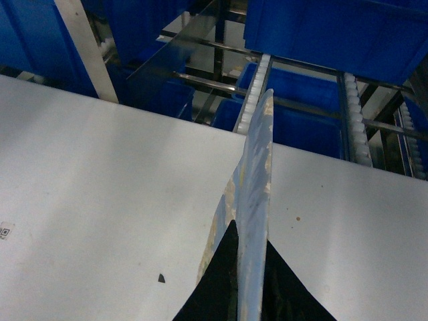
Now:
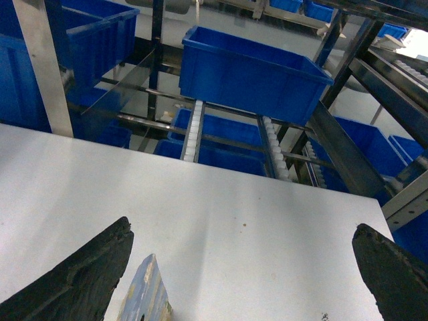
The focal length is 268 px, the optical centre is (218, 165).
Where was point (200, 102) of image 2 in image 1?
[268, 56]
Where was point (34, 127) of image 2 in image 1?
[87, 91]
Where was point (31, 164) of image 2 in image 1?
[76, 132]
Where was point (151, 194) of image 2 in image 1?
[192, 172]
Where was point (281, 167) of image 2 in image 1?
[360, 142]
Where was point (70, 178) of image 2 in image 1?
[111, 149]
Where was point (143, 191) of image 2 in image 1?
[183, 168]
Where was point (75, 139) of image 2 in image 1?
[120, 105]
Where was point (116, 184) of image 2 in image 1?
[156, 158]
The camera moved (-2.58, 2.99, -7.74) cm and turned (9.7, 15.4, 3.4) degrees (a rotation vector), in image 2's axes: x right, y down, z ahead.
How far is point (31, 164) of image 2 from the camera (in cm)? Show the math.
Match in image 1: (76, 132)
Lens distortion: small
Without the rotation = (76, 132) rotated by (-9.7, -15.4, -3.4) degrees = (-34, 188)
Shift in x = -34 - 31 = -65 px
Pixels from centre = -34 - 218 = -252 px
Depth = (focal length * move right - pixels from centre * move ahead) / shift = (268 * (-2.58) - (-252) * (-7.74)) / (-65) = (-691.44 - 1950.48) / (-65) = -2641.92 / (-65) = 40.6 cm
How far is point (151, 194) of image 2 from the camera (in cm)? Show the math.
Match in image 1: (192, 172)
Lens distortion: small
Without the rotation = (192, 172) rotated by (-9.7, -15.4, -3.4) degrees = (116, 224)
Shift in x = 116 - 151 = -35 px
Pixels from centre = 116 - 218 = -102 px
Depth = (focal length * move right - pixels from centre * move ahead) / shift = (268 * (-2.58) - (-102) * (-7.74)) / (-35) = (-691.44 - 789.48) / (-35) = -1480.92 / (-35) = 42.3 cm
